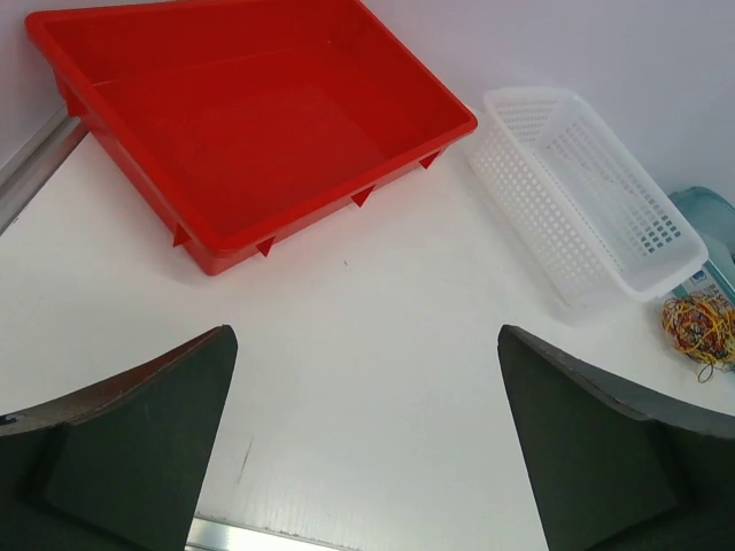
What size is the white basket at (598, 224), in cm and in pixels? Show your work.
Real span ~ 34.1 cm
Opposite edges: (488, 94), (654, 296)
Span in pixels = sqrt((654 - 488)**2 + (296 - 94)**2) = 261 px
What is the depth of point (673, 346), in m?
0.665
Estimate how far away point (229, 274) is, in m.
0.442
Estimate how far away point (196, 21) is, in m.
0.527
